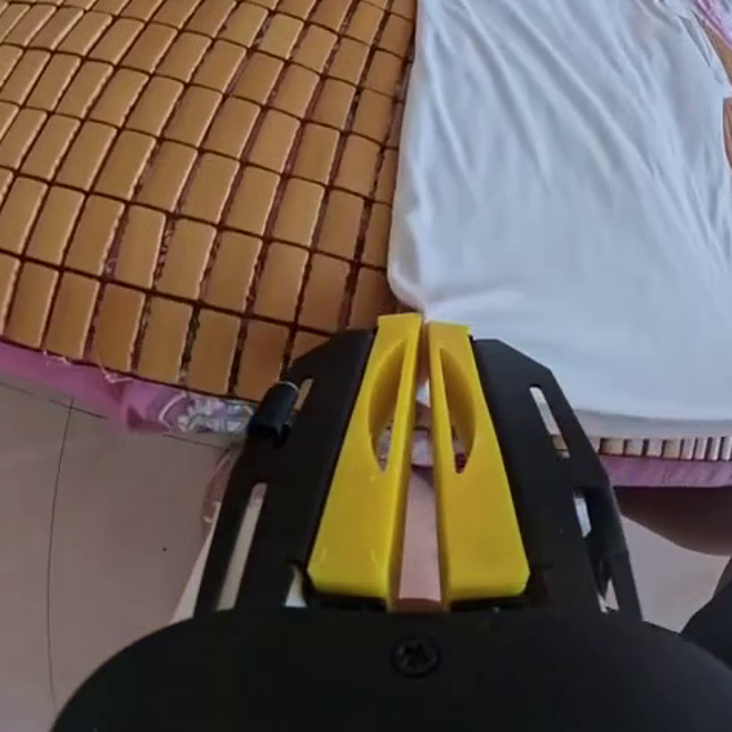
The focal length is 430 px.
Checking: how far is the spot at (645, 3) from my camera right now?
373 mm
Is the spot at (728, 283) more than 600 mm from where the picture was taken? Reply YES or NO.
NO
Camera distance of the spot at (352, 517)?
73 mm
